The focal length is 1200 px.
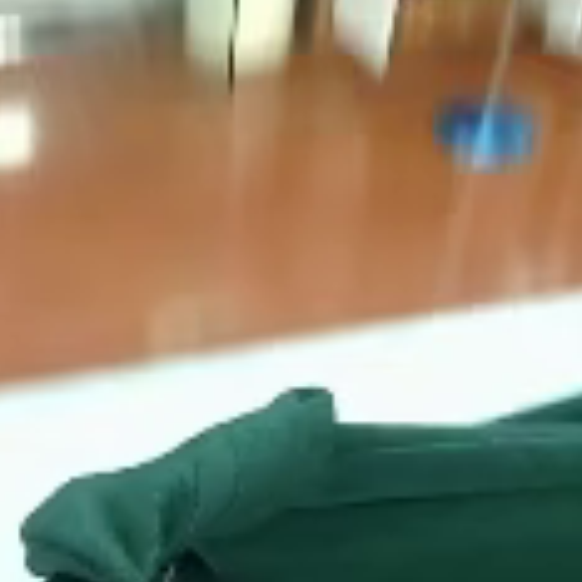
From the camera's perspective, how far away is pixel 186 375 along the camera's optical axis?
986 millimetres

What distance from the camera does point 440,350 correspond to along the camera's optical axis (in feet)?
3.417

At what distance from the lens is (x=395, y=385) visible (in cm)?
100.2

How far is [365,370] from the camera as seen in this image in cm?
101.3

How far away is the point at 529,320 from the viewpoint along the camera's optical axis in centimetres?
108.5

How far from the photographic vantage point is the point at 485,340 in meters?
1.058

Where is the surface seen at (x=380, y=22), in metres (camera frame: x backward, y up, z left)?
(-3.952, 0.853, -0.279)

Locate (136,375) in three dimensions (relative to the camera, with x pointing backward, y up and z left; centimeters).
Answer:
(-98.0, -6.9, 12.7)

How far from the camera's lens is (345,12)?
395.3cm

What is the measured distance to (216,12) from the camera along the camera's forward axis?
3.762m

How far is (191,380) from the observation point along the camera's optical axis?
98.2cm
